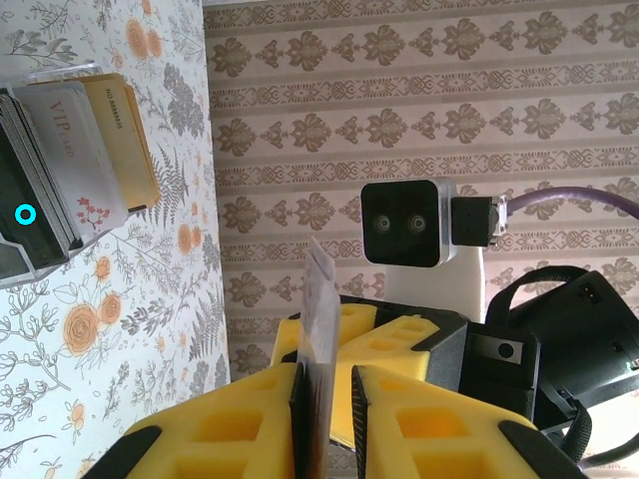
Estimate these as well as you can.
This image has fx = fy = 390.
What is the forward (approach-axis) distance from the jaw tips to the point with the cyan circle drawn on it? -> Estimated 0.119 meters.
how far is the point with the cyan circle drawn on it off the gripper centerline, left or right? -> About 0.159 meters to the left.
